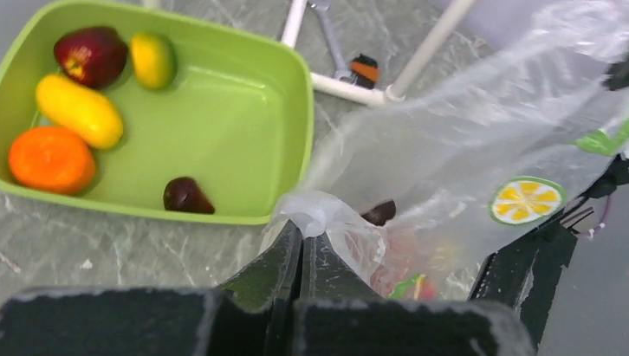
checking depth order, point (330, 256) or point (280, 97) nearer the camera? point (330, 256)
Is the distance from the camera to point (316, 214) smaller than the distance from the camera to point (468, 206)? yes
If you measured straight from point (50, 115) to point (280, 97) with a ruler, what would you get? 30cm
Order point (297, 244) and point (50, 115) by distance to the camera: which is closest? point (297, 244)
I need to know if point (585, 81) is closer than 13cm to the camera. no
